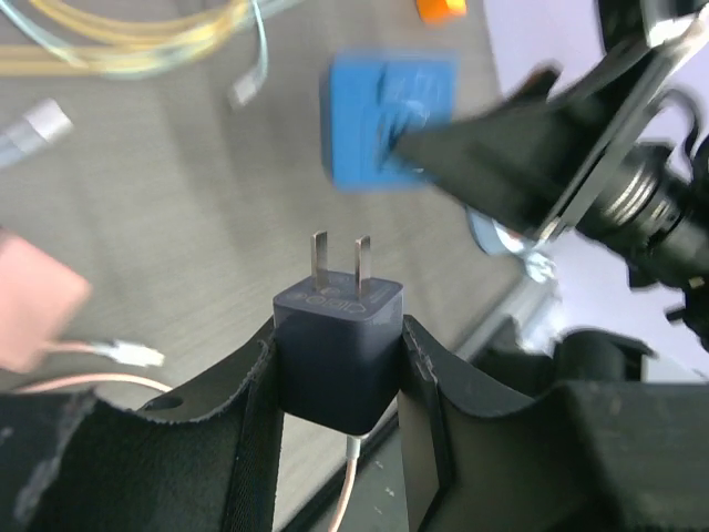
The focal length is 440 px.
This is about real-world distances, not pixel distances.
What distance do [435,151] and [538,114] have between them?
1.99 inches

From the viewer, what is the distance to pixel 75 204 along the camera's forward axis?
0.618ft

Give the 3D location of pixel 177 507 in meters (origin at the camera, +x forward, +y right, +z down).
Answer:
(0.056, -0.023, 0.031)

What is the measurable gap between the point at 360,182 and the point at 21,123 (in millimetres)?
145

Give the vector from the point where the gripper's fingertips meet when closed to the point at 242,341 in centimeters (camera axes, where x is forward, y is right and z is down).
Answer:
(10.0, -6.2, 2.4)

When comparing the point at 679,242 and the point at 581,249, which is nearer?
the point at 679,242

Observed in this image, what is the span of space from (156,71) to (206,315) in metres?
0.13

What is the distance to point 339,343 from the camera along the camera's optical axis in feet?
0.35

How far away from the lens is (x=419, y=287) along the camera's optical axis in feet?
1.31

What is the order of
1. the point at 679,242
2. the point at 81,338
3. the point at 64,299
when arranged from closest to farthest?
1. the point at 64,299
2. the point at 81,338
3. the point at 679,242

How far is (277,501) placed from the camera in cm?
25.9

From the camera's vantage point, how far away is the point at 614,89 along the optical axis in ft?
0.65

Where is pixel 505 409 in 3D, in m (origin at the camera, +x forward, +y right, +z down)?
(0.069, 0.024, 0.022)

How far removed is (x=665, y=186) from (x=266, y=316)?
0.770 feet

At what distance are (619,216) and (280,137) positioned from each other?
0.678 ft

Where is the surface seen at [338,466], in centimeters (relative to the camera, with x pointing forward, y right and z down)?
(30.2, -1.2, 13.8)

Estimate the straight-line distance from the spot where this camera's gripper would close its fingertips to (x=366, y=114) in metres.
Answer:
0.11

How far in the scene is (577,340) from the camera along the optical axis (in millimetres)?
407

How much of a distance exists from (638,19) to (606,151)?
9.7 cm

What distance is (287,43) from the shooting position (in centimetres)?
29.3

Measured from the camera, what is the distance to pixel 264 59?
10.89 inches

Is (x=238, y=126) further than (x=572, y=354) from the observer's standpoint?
No

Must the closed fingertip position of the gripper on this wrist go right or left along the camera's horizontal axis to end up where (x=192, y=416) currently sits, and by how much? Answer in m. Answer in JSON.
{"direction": "left", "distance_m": 0.021}

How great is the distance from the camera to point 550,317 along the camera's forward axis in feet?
2.26

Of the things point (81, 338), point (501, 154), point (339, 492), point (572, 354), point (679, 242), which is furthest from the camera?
point (572, 354)

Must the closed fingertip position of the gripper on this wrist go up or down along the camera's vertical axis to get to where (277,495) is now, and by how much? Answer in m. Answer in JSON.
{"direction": "down", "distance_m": 0.118}

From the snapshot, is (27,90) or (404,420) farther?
(27,90)
